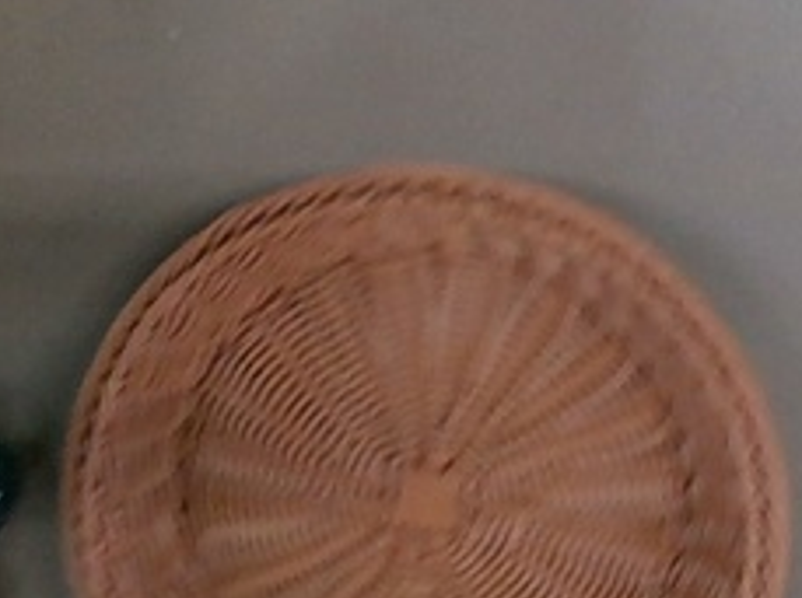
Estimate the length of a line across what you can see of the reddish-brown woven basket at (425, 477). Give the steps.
True size ≈ 28.9 cm
Edge pixels: (64, 512), (786, 512)
Size in the image = 786 - 64 = 722 px
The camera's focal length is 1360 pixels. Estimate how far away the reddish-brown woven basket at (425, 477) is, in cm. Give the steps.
Depth = focal length × true size / size in the image = 1360 × 28.9 / 722 = 54.4 cm
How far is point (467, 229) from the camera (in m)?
0.538
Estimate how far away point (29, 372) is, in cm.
60.1
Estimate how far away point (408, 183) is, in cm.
51.5
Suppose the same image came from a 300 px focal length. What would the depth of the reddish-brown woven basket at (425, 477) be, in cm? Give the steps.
Depth = focal length × true size / size in the image = 300 × 28.9 / 722 = 12.0 cm
